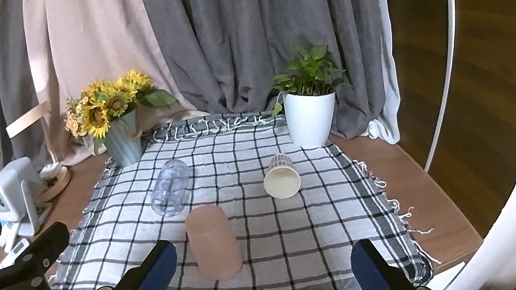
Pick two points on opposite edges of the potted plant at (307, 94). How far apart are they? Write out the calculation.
Physical size ~ 15.9 cm
Edge pixels: (273, 86), (334, 101)
Apparent size = sqrt((334 - 273)**2 + (101 - 86)**2) = 63 px
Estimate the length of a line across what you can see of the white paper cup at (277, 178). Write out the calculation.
Physical size ~ 7.0 cm
Edge pixels: (264, 186), (294, 170)
Apparent size = sqrt((294 - 264)**2 + (186 - 170)**2) = 34 px
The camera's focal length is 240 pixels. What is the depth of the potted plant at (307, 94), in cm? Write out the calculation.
Depth = focal length * physical size / apparent size = 240 * 15.9 / 63 = 60.6 cm
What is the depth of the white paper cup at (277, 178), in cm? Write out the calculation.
Depth = focal length * physical size / apparent size = 240 * 7.0 / 34 = 49.4 cm
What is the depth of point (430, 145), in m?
0.506
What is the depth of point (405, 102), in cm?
57.6
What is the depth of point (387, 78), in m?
0.602
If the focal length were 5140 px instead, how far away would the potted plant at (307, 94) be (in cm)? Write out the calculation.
Depth = focal length * physical size / apparent size = 5140 * 15.9 / 63 = 1297.2 cm
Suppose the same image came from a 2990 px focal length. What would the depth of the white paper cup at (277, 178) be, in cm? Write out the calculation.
Depth = focal length * physical size / apparent size = 2990 * 7.0 / 34 = 615.6 cm
